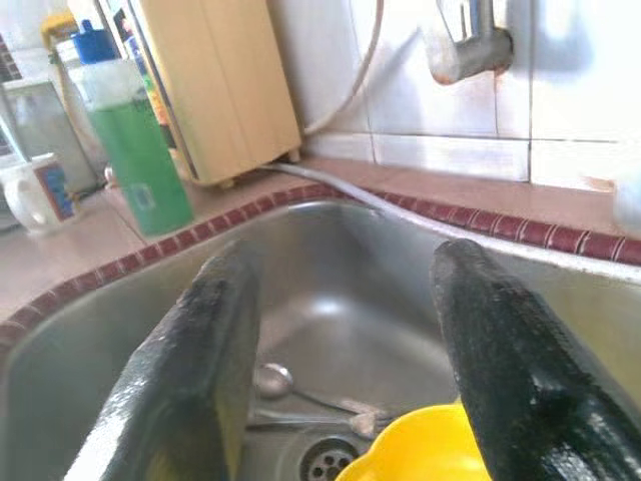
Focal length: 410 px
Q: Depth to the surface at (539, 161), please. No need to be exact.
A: It's about 33 centimeters away.
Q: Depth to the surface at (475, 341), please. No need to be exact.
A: It's about 8 centimeters away.
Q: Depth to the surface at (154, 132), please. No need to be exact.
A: It's about 41 centimeters away.
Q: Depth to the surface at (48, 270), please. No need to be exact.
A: It's about 41 centimeters away.
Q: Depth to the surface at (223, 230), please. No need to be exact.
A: It's about 44 centimeters away.
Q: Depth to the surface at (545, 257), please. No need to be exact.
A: It's about 25 centimeters away.
